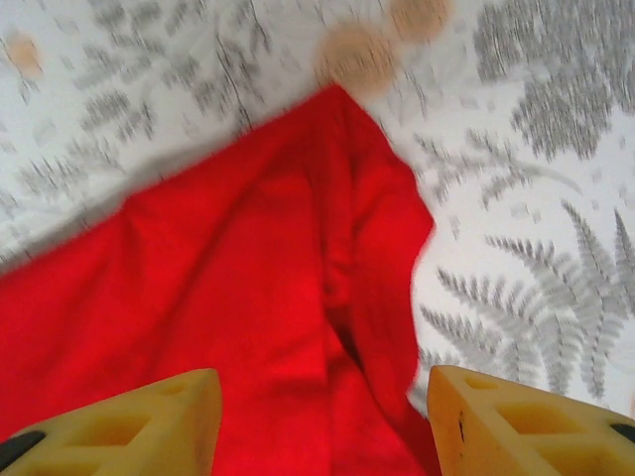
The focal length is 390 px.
Operator: Which way, and how far, should the hand shift sideways to be centered on the red cloth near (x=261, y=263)?
Robot: left 2.7cm
Operator: How far does the red cloth lie from the point of view of this shot?
Robot: 17.2cm
